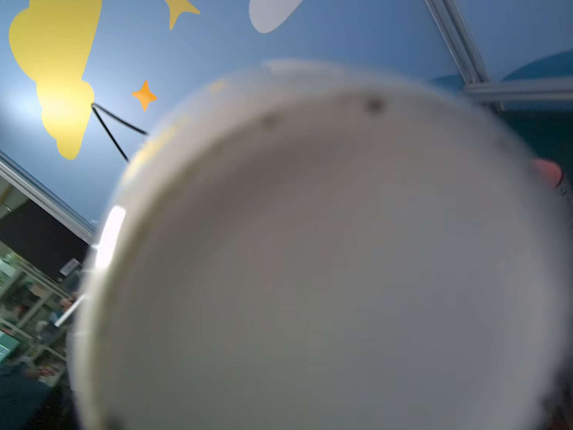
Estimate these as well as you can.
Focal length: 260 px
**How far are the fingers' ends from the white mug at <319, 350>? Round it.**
5 cm.

